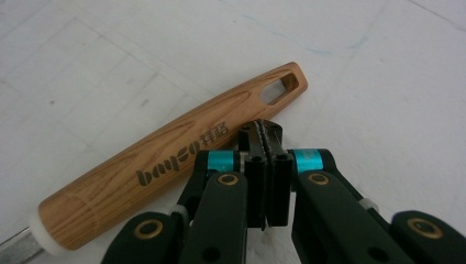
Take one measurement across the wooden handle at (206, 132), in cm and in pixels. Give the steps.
Real size ≈ 12.4 cm
Endpoints: (48, 231), (302, 74)
Apparent size = √((302 − 48)² + (231 − 74)²) = 299 px
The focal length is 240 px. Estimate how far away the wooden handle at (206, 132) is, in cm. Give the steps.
Depth = focal length × real size ÷ apparent size = 240 × 12.4 ÷ 299 = 10.0 cm
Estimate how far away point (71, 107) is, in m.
0.112
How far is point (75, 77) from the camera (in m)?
0.117
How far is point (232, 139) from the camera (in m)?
0.095
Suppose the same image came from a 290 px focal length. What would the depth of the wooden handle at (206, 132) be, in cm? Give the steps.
Depth = focal length × real size ÷ apparent size = 290 × 12.4 ÷ 299 = 12.0 cm
